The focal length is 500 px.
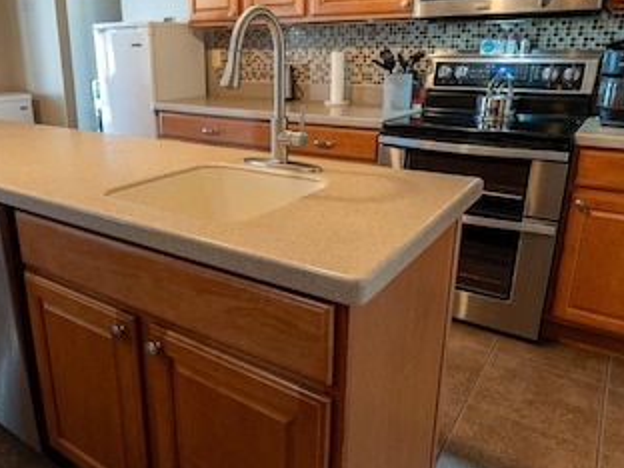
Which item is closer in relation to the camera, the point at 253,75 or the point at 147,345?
the point at 147,345

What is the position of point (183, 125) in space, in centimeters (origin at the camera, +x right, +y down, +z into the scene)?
(-82, -68, 299)

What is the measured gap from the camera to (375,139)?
238 cm

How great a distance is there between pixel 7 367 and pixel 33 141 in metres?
0.80

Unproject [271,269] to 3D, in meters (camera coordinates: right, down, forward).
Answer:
(-0.07, 0.05, 0.76)

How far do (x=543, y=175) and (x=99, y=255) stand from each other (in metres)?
1.68

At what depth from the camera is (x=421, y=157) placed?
2215 mm

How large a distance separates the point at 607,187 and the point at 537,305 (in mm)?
534

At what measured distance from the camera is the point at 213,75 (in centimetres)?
347

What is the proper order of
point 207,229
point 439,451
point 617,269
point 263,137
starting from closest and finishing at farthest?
point 207,229 < point 439,451 < point 617,269 < point 263,137

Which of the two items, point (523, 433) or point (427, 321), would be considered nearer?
point (427, 321)

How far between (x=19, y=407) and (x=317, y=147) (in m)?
1.73

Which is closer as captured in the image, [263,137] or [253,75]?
[263,137]

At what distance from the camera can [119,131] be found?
3.20 metres

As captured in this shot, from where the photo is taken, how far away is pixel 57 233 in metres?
1.05

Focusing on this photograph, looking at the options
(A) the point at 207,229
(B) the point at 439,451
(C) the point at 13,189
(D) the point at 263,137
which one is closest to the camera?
(A) the point at 207,229

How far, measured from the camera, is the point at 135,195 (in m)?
1.18

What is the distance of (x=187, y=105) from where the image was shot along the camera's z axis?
2951mm

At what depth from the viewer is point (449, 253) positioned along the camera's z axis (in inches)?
45.9

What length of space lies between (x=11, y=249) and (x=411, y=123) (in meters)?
1.72

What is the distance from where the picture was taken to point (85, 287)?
1051 mm

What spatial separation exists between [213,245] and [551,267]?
5.70 feet

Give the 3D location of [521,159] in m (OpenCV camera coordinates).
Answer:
(0.77, -0.30, 2.04)
